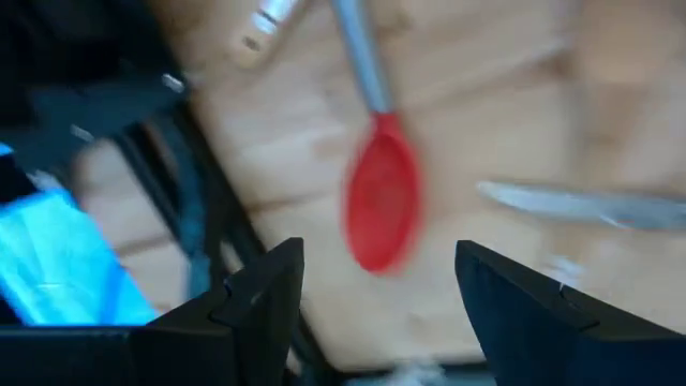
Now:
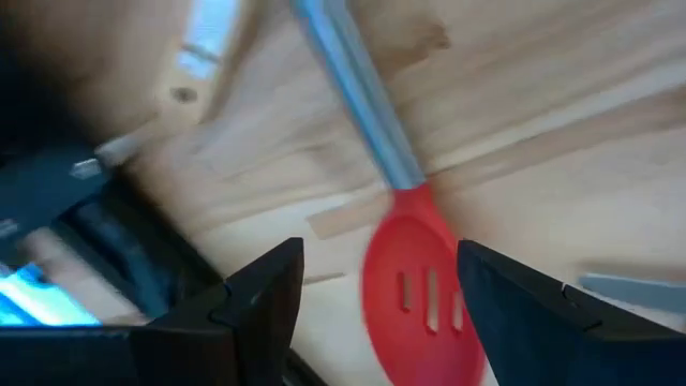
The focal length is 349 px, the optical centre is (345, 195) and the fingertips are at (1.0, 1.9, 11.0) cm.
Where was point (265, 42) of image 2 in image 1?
[310, 14]
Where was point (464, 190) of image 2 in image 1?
[419, 121]
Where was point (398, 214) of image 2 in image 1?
[379, 134]
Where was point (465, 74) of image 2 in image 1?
[421, 45]
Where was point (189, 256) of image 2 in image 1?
[218, 172]
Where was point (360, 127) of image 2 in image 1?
[357, 72]
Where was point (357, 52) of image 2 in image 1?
[364, 20]
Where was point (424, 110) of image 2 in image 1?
[397, 67]
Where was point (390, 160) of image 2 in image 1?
[376, 93]
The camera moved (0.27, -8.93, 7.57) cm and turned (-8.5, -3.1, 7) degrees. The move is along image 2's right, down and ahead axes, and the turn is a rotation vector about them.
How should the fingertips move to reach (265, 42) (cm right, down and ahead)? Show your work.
Match in image 1: (310, 14)
Lens distortion: small
Without the rotation = (310, 14) rotated by (8.5, 3.1, -7) degrees = (300, -51)
Shift in y = -51 - 42 = -93 px
Pixels from centre = -51 - 195 = -246 px
Depth = (focal length × move down - pixels from centre × move ahead) / shift = (349 × (-8.93) - (-246) × 7.57) / (-93) = (-3116.57 - (-1862.22)) / (-93) = -1254.35 / (-93) = 13.5 cm
Right of the camera = (x - centre x) × depth / focal length = (265 - 345) × 13.5 / 349 = -3.1 cm
Down from the camera = (y - centre y) × depth / focal length = (42 - 195) × 13.5 / 349 = -5.9 cm
From the fingertips = (right, down, depth) - fingertips = (-3.1, -5.9, 13.5) - (1.0, 1.9, 11.0) = (-4.1, -7.8, 2.5) cm
Between the fingers? no
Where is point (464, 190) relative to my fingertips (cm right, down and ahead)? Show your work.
Match in image 1: (419, 121)
Lens distortion: small
Without the rotation = (419, 121) rotated by (8.5, 3.1, -7) degrees = (429, 53)
Shift in y = 53 - 190 = -137 px
Pixels from centre = 53 - 195 = -142 px
Depth = (focal length × move down - pixels from centre × move ahead) / shift = (349 × (-8.93) - (-142) × 7.57) / (-137) = (-3116.57 - (-1074.94)) / (-137) = -2041.63 / (-137) = 14.9 cm
Right of the camera = (x - centre x) × depth / focal length = (464 - 345) × 14.9 / 349 = 5.1 cm
Down from the camera = (y - centre y) × depth / focal length = (190 - 195) × 14.9 / 349 = -0.2 cm
From the fingertips = (right, down, depth) - fingertips = (5.1, -0.2, 14.9) - (1.0, 1.9, 11.0) = (4.1, -2.1, 3.9) cm
Between the fingers? no
